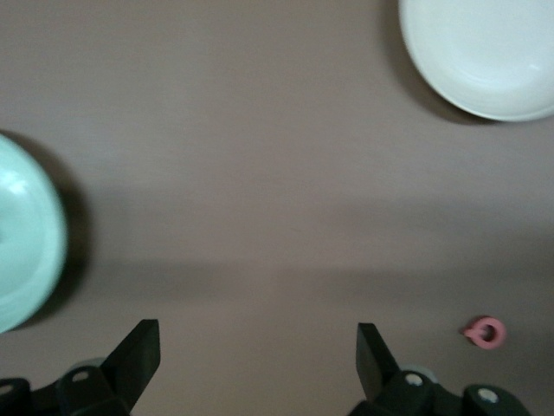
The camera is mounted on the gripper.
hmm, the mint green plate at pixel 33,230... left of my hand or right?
The mint green plate at pixel 33,230? left.
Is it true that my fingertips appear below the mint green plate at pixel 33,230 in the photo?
Yes.
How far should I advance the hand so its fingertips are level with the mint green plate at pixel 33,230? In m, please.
Still 0.15 metres.
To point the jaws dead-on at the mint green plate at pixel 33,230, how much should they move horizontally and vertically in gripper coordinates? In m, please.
Go 0.22 metres to the left and 0.03 metres up.
